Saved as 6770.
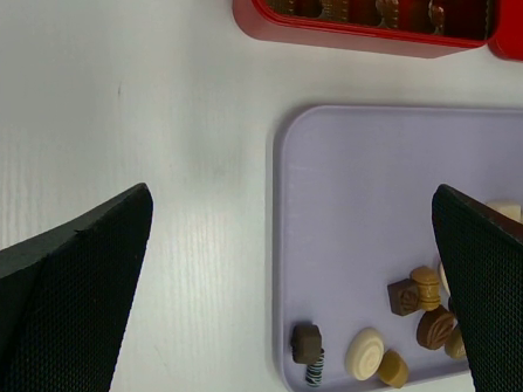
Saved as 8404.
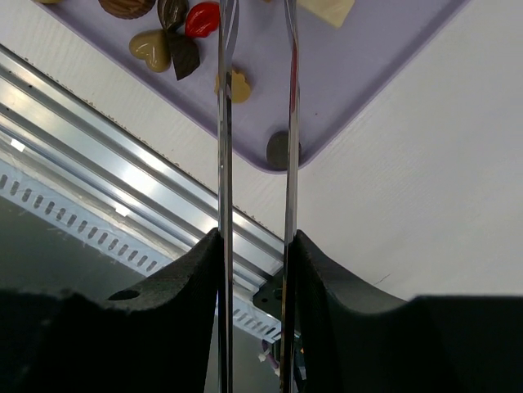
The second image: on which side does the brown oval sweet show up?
Left
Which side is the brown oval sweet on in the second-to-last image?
Right
